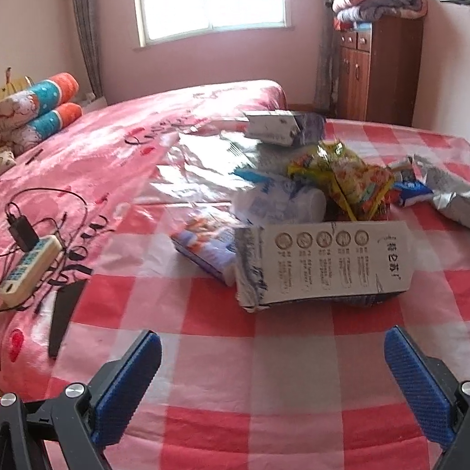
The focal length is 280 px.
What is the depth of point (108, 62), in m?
1.966
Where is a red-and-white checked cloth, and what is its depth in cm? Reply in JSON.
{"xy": [272, 428], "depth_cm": 14.6}
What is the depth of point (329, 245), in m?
0.193
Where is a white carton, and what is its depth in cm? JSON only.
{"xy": [345, 258], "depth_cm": 19.3}
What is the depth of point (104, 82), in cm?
210.5
